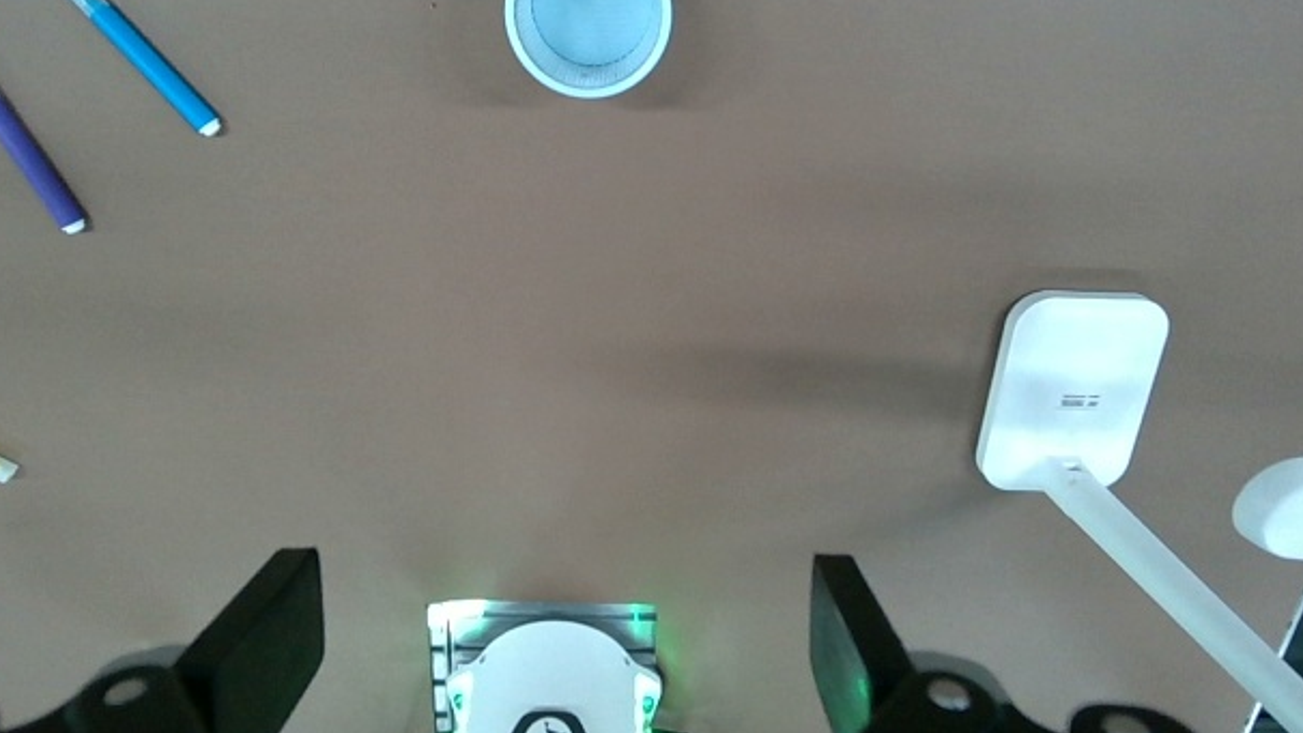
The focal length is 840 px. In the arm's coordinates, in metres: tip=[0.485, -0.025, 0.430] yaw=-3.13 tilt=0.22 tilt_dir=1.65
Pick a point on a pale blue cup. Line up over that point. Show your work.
Pale blue cup: pixel (590, 11)
Spot straight below the gripper: (597, 152)
Offset right in the picture ~ -0.003 m
Offset up in the picture ~ 0.093 m
Picture right, in the arm's axes = (cos(yaw), sin(yaw)) = (cos(-3.13), sin(-3.13)) = (-1.000, -0.012)
Picture up, in the arm's axes = (-sin(yaw), cos(yaw)) = (0.012, -1.000)
Move = offset right * picture right + offset up * picture up = -0.003 * (-1.000, -0.012) + 0.093 * (0.012, -1.000) = (0.004, -0.093) m
New position = tip + move = (0.485, -0.025) + (0.004, -0.093) = (0.489, -0.118) m
Length of the move = sqrt(0.004**2 + (-0.093)**2) = 0.093 m
Lined up before moving (within 0.02 m)? 0.093 >= 0.02, so no
